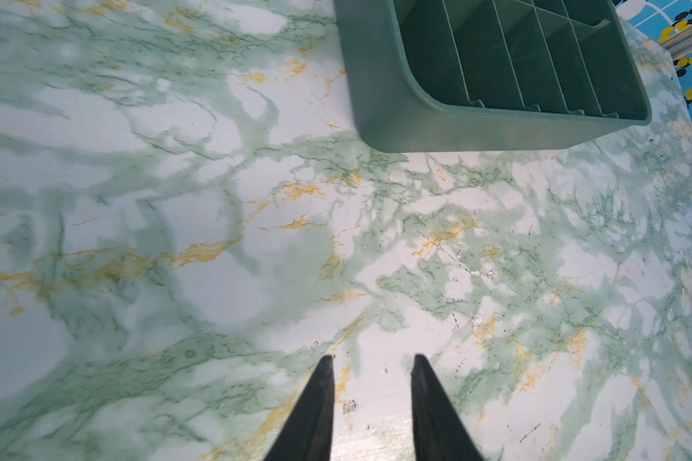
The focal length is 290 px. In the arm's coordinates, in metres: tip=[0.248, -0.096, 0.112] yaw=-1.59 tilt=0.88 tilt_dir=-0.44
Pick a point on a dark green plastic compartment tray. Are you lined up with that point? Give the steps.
Dark green plastic compartment tray: at (477, 70)
Spot straight below the gripper: (293, 338)
Error right in the image ≈ 0.138 m
Error up in the image ≈ 0.203 m
Image right, in the arm's axes = (cos(yaw), sin(yaw)) = (cos(-1.59), sin(-1.59)) = (-0.019, -1.000)
Image up, in the arm's axes = (-sin(yaw), cos(yaw)) = (1.000, -0.019)
Move = error right · image right + error up · image up = 0.138 · (-0.019, -1.000) + 0.203 · (1.000, -0.019) = (0.200, -0.142) m
New position = tip + move = (0.248, -0.096) + (0.200, -0.142) = (0.448, -0.238) m
Length of the move = √(0.200² + (-0.142)²) = 0.245 m
Lined up (within 0.02 m)? 0.245 ≥ 0.02, so no
